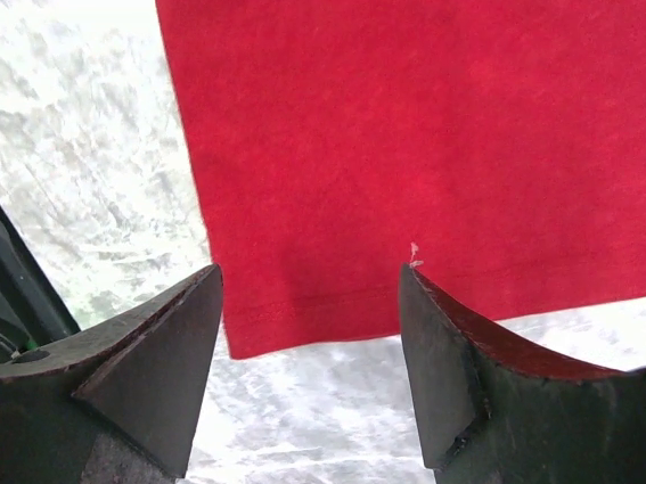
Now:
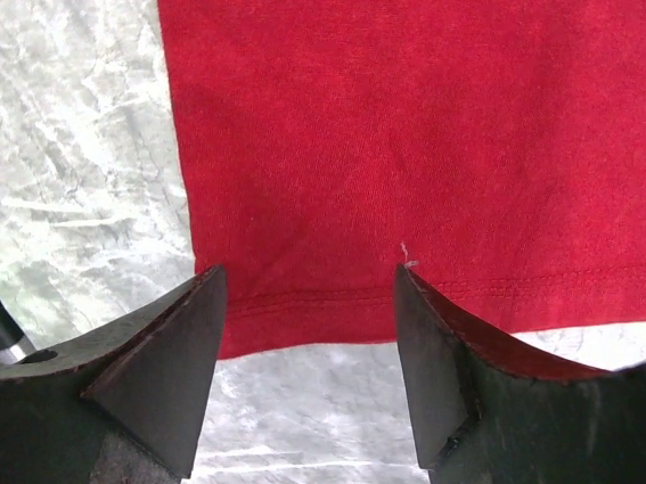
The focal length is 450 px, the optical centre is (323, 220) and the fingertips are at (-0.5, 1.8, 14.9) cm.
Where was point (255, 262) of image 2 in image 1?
[260, 277]
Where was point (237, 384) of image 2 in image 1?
[259, 385]
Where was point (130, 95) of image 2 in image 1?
[163, 164]
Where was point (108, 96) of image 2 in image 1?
[149, 166]
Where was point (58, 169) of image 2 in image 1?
[117, 220]
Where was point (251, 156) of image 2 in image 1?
[248, 197]
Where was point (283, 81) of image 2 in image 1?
[265, 143]
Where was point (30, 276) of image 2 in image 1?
[98, 303]
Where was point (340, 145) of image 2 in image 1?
[312, 182]
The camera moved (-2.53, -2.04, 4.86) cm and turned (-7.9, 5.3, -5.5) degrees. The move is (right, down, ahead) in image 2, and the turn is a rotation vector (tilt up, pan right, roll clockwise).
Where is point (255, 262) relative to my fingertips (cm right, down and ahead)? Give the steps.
Same point in image 1: (260, 277)
Lens distortion: small
Corrected for the turn = (260, 277) rotated by (7.9, -5.3, 5.5) degrees = (215, 207)
Disparity in y = 207 - 262 = -55 px
Pixels from centre = 207 - 220 = -13 px
Depth = (focal length * move down - pixels from centre * move ahead) / disparity = (450 * (-2.04) - (-13) * 4.86) / (-55) = (-918 - (-63.18)) / (-55) = -854.82 / (-55) = 15.5 cm
Right of the camera = (x - centre x) * depth / focal length = (255 - 323) * 15.5 / 450 = -2.3 cm
Down from the camera = (y - centre y) * depth / focal length = (262 - 220) * 15.5 / 450 = 1.4 cm
Offset = (right, down, depth) - fingertips = (-2.3, 1.4, 15.5) - (-0.5, 1.8, 14.9) = (-1.8, -0.4, 0.6) cm
Is that point where the fingertips would close? maybe
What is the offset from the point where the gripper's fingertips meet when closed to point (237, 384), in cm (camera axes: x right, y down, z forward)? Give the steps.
Same point in image 1: (259, 385)
Lens distortion: small
Corrected for the turn = (259, 385) rotated by (7.9, -5.3, 5.5) degrees = (207, 311)
Disparity in y = 311 - 384 = -73 px
Pixels from centre = 311 - 220 = 91 px
Depth = (focal length * move down - pixels from centre * move ahead) / disparity = (450 * (-2.04) - 91 * 4.86) / (-73) = (-918 - 442.26) / (-73) = -1360.26 / (-73) = 18.6 cm
Right of the camera = (x - centre x) * depth / focal length = (237 - 323) * 18.6 / 450 = -3.6 cm
Down from the camera = (y - centre y) * depth / focal length = (384 - 220) * 18.6 / 450 = 6.8 cm
Offset = (right, down, depth) - fingertips = (-3.6, 6.8, 18.6) - (-0.5, 1.8, 14.9) = (-3.1, 5.0, 3.7) cm
Is that point where the fingertips would close? no
